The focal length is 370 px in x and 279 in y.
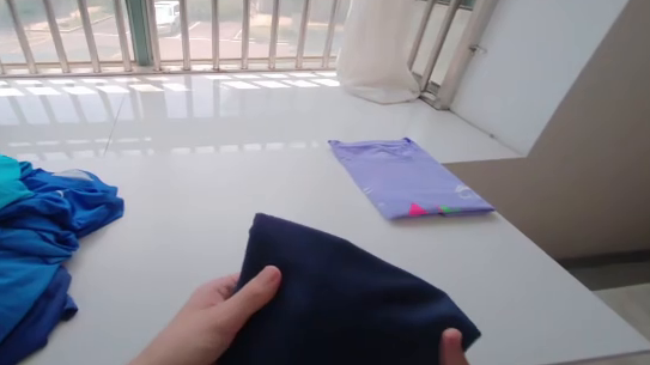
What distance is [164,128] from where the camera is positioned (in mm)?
1398

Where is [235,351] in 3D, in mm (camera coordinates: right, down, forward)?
(-65, 150, 298)

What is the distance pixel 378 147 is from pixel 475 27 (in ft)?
1.750

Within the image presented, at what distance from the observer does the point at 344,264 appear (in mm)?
321

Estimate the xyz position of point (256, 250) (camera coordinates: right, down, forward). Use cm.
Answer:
(-5.5, 6.8, 31.1)

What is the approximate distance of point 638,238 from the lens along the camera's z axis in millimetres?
1481

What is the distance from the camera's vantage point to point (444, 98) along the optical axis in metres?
1.100

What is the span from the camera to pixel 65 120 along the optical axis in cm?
123.5

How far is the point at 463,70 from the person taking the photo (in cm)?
100.8

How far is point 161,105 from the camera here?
1.273 meters

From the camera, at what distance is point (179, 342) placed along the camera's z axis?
26.6 cm

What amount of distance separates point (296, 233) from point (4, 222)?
1.111 ft

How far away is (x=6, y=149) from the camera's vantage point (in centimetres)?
135.9

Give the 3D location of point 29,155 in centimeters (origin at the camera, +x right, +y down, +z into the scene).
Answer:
(-125.9, -11.8, 140.0)
